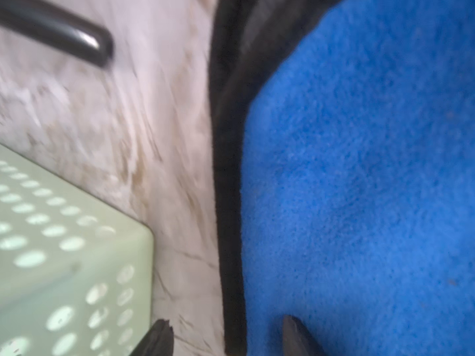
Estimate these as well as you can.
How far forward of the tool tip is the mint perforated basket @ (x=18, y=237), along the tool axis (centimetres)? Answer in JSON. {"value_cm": 1.7}
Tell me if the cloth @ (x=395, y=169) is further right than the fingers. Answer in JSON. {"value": true}
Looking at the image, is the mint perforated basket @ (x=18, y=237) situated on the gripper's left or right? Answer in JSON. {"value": "left"}
